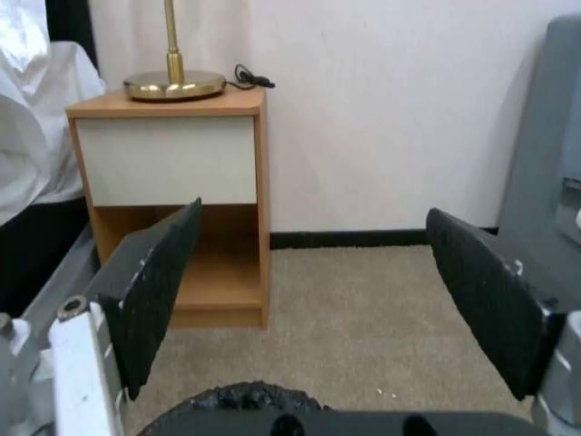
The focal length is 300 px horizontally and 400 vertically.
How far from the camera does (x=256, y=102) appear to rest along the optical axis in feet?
2.07

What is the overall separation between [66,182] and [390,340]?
81.1cm

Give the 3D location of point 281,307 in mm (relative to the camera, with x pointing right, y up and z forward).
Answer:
(-26, -194, 848)

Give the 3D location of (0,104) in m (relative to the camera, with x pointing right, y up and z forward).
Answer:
(-0.387, 0.113, 0.390)

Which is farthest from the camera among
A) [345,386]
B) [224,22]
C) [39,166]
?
[224,22]

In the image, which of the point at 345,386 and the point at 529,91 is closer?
the point at 345,386

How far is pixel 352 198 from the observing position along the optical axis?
40.32 inches

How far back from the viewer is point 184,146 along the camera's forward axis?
2.007 feet

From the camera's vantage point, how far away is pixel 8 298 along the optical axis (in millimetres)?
499

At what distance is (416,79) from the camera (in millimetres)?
912

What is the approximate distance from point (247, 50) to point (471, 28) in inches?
26.34

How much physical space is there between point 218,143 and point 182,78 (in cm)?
18.1

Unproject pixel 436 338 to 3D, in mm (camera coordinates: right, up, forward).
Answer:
(380, -235, 762)

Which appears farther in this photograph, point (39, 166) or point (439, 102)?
point (439, 102)

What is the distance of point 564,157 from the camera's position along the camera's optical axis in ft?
2.65

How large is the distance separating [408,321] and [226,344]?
49.2 cm

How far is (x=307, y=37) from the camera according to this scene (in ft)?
2.85

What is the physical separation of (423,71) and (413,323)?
56.9cm

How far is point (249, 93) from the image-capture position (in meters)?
0.72

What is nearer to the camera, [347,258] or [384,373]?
[384,373]

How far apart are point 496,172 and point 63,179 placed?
49.73 inches

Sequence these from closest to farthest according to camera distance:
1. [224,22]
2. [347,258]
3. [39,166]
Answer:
[39,166] < [224,22] < [347,258]

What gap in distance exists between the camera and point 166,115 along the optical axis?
1.939ft
